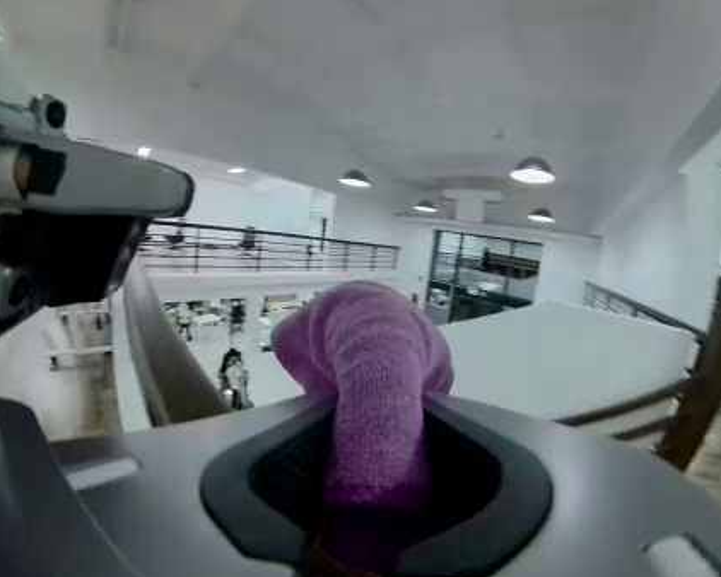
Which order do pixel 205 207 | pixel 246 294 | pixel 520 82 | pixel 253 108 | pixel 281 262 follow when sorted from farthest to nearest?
pixel 205 207 > pixel 281 262 > pixel 246 294 > pixel 253 108 > pixel 520 82

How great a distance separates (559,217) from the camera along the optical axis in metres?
4.961

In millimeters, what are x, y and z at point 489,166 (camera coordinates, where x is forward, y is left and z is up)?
(4929, -2852, 2711)

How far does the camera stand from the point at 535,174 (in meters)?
2.446

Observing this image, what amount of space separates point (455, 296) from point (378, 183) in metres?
4.139

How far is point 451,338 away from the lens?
1.544m

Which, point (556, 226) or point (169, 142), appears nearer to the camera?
point (169, 142)

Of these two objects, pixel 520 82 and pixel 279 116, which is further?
pixel 279 116

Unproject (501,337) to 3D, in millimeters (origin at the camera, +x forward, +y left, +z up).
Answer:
(1334, -794, -289)

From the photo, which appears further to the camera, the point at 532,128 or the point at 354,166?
the point at 354,166

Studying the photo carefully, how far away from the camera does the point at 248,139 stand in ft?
13.147

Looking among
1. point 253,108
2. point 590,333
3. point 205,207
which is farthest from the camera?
point 205,207

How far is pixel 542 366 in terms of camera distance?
3.865ft

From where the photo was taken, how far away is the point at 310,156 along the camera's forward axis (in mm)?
5006

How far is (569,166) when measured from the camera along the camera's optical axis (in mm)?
3763

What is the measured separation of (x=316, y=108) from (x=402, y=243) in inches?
206.12

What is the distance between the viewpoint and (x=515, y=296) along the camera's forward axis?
6504 millimetres

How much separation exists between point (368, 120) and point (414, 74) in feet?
5.338

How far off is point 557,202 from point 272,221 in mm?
8047

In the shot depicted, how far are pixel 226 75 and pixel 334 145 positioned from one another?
2.625 meters

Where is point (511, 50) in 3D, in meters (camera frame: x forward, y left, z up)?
(1.876, -1.632, 2.634)

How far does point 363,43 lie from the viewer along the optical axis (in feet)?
7.805

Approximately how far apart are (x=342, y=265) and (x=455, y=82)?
16.809ft
